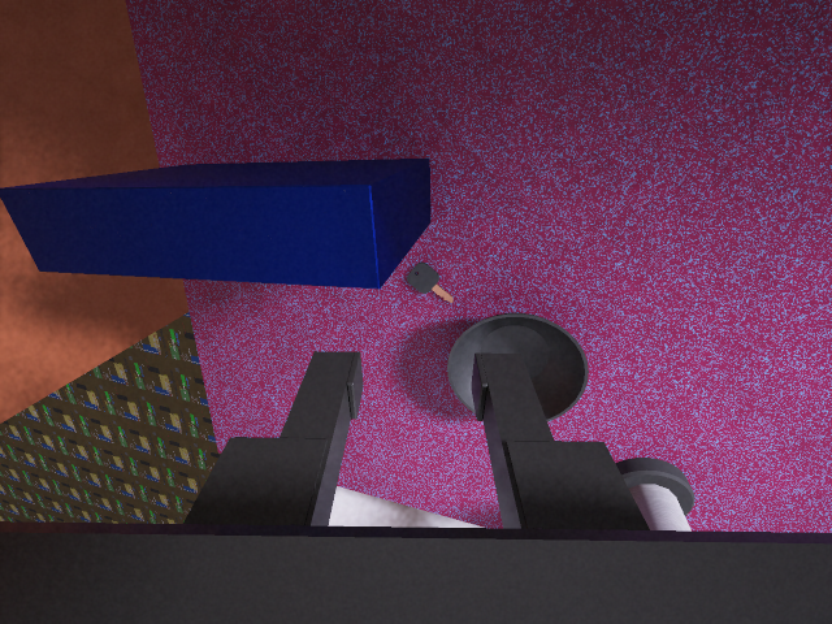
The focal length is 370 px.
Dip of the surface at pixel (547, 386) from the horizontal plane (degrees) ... 45 degrees
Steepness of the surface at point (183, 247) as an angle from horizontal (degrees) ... 0 degrees
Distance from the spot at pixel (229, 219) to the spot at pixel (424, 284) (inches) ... 7.7 inches
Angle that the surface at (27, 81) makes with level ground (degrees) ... 90 degrees
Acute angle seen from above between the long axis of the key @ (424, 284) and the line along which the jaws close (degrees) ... 37 degrees
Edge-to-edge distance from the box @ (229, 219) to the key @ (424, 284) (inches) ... 1.5 inches
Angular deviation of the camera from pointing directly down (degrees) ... 30 degrees
